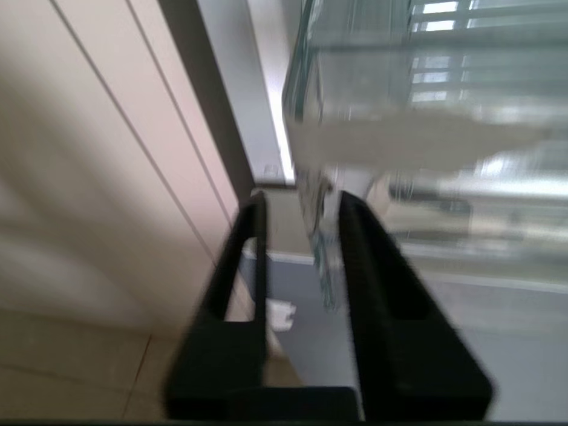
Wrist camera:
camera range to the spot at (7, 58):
28.1 centimeters
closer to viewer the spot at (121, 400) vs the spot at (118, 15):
the spot at (118, 15)
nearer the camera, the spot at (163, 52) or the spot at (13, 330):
the spot at (163, 52)
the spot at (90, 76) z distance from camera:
28.2 centimeters
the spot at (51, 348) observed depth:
108.3 centimeters
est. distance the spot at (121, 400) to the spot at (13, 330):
41.7 centimeters
